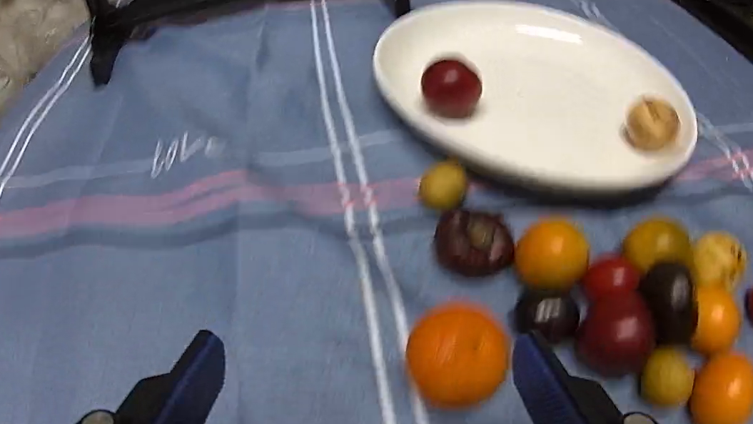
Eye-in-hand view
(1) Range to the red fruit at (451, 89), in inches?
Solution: around 10.4 inches
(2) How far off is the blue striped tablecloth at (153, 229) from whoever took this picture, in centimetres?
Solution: around 24.5 centimetres
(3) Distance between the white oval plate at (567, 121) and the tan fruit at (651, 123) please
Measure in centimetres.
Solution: around 6.4 centimetres
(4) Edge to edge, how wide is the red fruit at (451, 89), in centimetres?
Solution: around 3.9 centimetres
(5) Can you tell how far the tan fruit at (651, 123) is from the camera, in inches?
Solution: around 10.1 inches
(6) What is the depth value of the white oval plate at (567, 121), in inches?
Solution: around 11.6 inches
